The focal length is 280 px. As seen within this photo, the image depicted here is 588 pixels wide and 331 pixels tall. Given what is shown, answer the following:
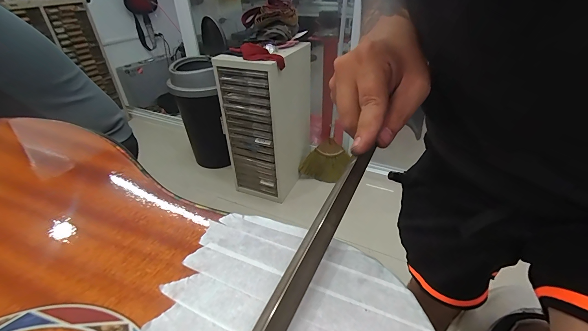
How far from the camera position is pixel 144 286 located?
0.460ft

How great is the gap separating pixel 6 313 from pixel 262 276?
11.6 cm

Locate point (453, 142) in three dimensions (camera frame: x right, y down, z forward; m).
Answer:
(0.202, -0.029, 0.357)

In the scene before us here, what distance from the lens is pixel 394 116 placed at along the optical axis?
217 mm

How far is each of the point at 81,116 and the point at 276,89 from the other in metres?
0.661

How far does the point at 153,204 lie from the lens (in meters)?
0.189

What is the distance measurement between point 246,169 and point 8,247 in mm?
1284

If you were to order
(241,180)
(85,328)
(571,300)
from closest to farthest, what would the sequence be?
1. (85,328)
2. (571,300)
3. (241,180)

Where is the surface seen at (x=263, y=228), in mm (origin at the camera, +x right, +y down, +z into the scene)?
(-18, 38, 171)

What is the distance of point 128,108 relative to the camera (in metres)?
2.403

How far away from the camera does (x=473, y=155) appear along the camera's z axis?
33.7cm

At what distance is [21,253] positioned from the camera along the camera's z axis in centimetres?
15.5

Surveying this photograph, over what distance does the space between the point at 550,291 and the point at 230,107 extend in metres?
1.223

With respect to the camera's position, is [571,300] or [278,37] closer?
[571,300]

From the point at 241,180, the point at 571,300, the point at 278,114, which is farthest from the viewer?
the point at 241,180

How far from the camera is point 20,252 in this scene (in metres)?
0.156

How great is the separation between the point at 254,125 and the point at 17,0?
66.36 inches

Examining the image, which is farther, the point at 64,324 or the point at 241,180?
the point at 241,180

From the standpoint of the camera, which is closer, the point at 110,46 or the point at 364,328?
the point at 364,328

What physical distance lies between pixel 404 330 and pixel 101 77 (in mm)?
2605

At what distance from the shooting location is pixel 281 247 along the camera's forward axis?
160 millimetres

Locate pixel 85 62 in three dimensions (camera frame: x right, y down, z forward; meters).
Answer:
(-1.464, -0.721, 1.978)

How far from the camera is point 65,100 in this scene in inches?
28.29
